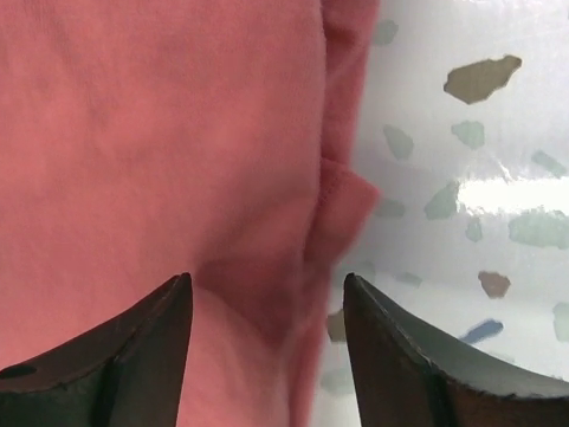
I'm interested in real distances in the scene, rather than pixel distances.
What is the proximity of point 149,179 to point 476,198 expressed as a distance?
0.105m

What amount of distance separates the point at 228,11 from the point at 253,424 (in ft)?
0.482

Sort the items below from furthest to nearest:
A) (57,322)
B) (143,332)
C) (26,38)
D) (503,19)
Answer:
(57,322) → (26,38) → (503,19) → (143,332)

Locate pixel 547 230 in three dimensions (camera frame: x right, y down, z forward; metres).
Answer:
(0.080, 0.005, 0.142)

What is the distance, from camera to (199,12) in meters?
0.135

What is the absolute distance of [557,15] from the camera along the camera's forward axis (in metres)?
0.122

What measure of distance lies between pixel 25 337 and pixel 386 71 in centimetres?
17.9

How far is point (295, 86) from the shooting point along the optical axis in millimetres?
133

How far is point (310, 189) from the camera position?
142 mm

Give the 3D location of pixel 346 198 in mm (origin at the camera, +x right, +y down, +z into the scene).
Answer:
(19, -5, 147)

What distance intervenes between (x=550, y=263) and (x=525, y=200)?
0.075ft

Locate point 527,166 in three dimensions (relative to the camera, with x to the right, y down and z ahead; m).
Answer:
(0.070, -0.014, 0.137)

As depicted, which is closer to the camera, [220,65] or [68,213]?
[220,65]

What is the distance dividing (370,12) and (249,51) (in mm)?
35

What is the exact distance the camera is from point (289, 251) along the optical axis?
0.491ft

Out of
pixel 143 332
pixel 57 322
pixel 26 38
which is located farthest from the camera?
pixel 57 322

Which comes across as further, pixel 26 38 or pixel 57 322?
pixel 57 322

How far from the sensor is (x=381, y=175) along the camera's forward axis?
14.7 centimetres

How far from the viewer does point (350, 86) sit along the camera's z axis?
13.7cm

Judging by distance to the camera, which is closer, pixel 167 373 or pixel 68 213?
pixel 167 373

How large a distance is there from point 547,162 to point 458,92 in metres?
0.033

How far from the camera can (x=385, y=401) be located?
98 millimetres

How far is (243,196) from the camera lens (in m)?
0.148
